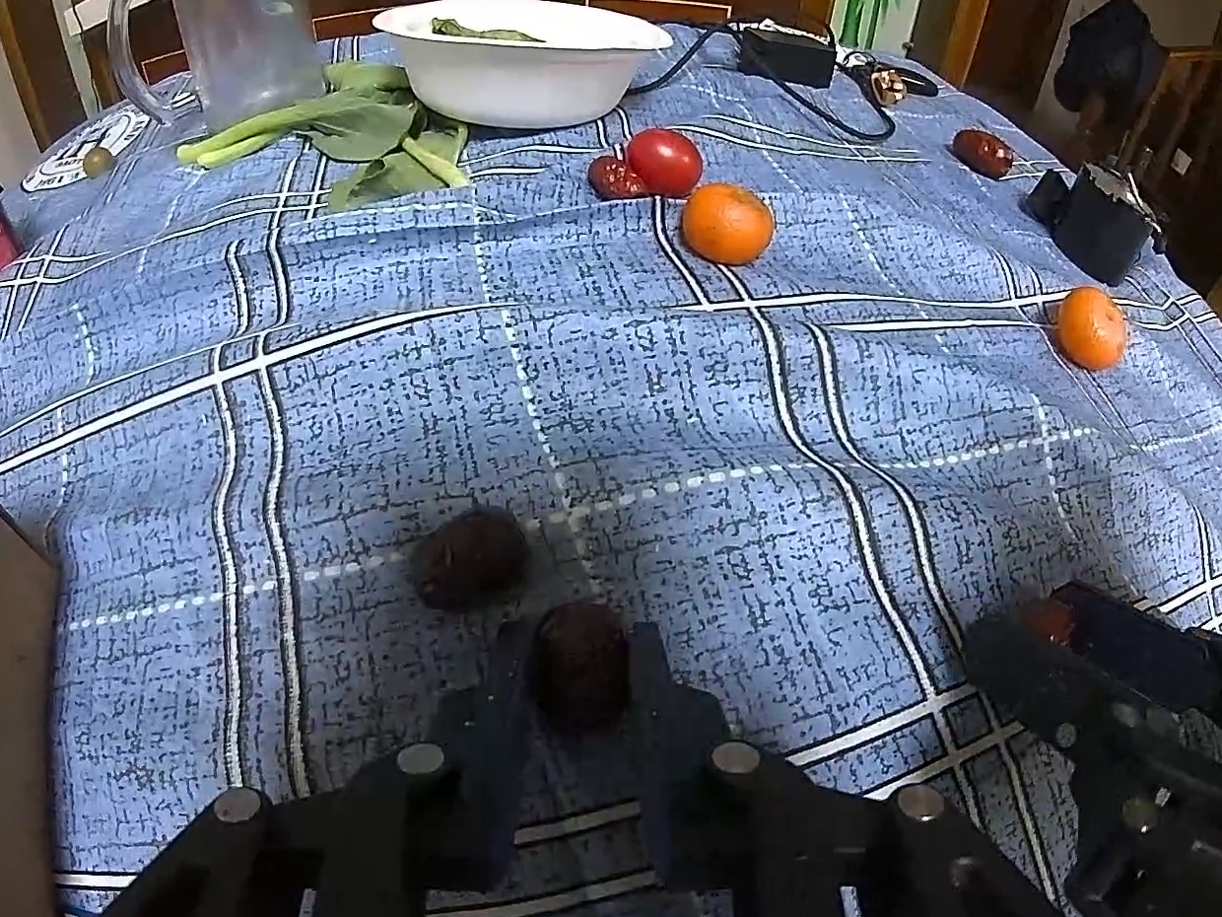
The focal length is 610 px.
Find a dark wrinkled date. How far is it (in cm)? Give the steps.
Position in the image: (577, 674)
Opposite edges: (580, 600), (580, 737)
Size in pixels = 737 - 600 = 137 px
Physical size ≈ 2.8 cm
Depth = focal length × physical size / size in pixels = 610 × 2.8 / 137 = 12.5 cm
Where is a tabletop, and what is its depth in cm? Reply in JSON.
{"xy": [680, 430], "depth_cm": 16.2}
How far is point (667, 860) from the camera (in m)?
0.065
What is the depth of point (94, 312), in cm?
17.2
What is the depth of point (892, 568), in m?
0.138
